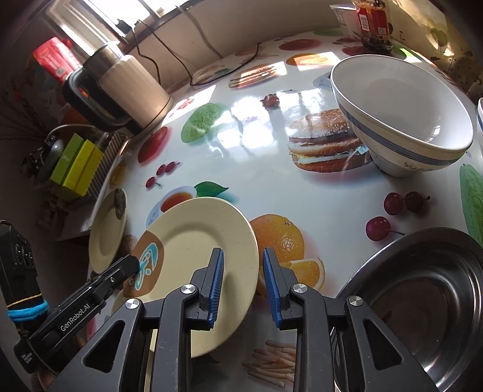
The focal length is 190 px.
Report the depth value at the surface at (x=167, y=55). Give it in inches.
The camera is 15.7 in from the surface at (x=167, y=55).

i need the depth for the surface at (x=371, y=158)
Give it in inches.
Close to 5.1 in.

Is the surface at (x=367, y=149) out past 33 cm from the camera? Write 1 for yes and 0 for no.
0

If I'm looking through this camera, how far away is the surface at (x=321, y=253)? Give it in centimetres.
Depth: 12.2 cm.

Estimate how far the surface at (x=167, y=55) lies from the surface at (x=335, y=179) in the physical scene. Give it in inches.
Around 23.5 in.

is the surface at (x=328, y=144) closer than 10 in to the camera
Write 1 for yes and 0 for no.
1

